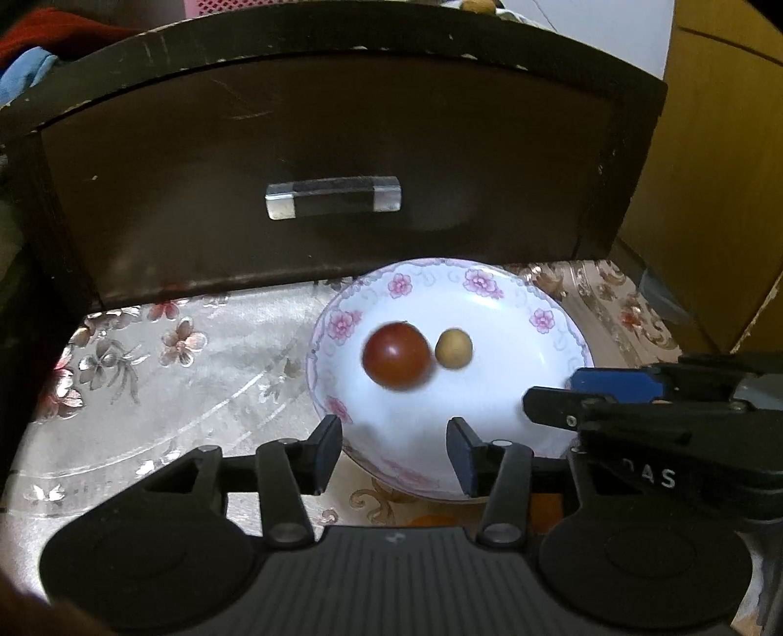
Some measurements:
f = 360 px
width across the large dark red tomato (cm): 4.0
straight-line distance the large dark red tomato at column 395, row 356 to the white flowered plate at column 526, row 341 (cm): 10.4
